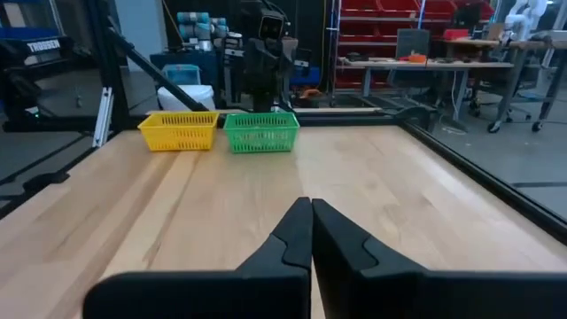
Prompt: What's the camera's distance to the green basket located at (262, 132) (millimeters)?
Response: 571 millimeters

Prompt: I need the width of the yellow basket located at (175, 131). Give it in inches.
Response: 5.6 inches

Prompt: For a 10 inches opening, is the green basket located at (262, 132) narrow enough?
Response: Yes

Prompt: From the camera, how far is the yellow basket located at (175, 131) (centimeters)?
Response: 56.8 centimeters

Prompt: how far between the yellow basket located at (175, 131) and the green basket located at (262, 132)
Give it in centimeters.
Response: 17.2 centimeters

